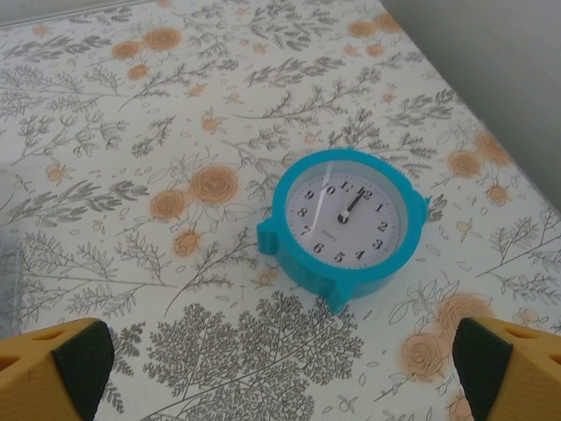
Prompt: Camera-to-grey wall @ (x=491, y=61) range?
Response: Roughly 39.6 centimeters.

Prompt: Distance of the floral worktop @ (x=132, y=132) from the lens?
Response: That's 31.9 centimeters.

Prompt: Is the teal alarm clock @ (x=344, y=224) farther from the camera than pixel (x=164, y=90), or is it the other way around?
Response: Probably pixel (x=164, y=90).

Prompt: Is pixel (x=259, y=147) nearer to the point the photo was taken from than pixel (x=327, y=207)? True or false?
Response: false

Prompt: For pixel (x=422, y=262) and pixel (x=67, y=347), whose distance to the camera is larger?
Response: Pixel (x=422, y=262) sits farther back.

